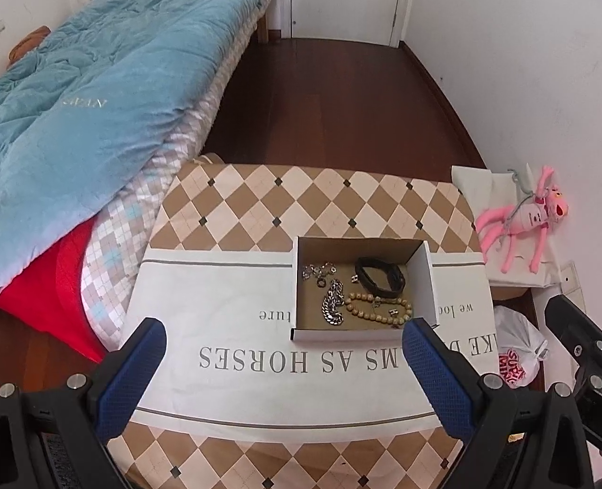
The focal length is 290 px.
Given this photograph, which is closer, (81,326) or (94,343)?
(81,326)

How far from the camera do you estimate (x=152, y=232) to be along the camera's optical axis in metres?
0.440

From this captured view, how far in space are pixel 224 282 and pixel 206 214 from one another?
0.129m

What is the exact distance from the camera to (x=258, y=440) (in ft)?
0.987

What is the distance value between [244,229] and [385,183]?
0.267 metres

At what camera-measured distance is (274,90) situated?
1.414 m

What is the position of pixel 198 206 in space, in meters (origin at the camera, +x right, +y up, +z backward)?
(-0.173, 0.064, -0.468)

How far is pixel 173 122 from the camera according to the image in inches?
19.64

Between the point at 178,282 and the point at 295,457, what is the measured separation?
29.6 cm

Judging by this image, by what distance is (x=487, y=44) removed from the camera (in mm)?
857

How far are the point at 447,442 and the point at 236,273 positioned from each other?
401 mm

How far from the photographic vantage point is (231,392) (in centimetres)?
33.0

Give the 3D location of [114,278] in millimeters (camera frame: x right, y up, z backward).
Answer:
(-287, -55, -379)

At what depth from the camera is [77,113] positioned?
1.117ft

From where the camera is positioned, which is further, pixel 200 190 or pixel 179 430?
pixel 200 190

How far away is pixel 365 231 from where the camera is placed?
0.457m

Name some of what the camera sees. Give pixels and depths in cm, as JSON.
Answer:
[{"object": "jewelry box", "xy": [363, 333], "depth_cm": 32.2}]

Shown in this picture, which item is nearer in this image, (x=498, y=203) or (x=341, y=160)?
(x=498, y=203)
